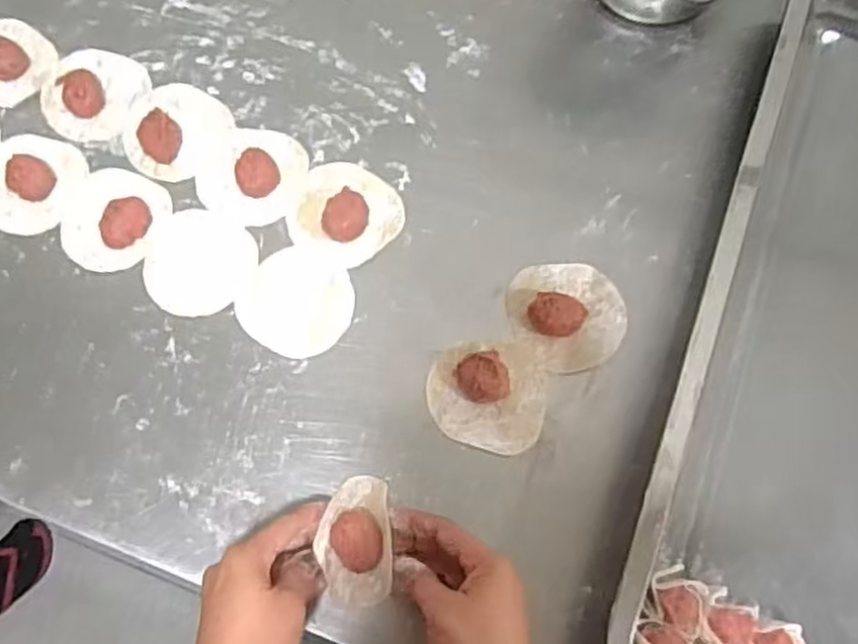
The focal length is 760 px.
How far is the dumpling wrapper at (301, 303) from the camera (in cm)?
54.7
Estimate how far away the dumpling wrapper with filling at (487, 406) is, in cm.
52.2
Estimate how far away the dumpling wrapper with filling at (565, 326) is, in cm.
53.5
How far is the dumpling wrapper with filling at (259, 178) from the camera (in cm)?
57.5
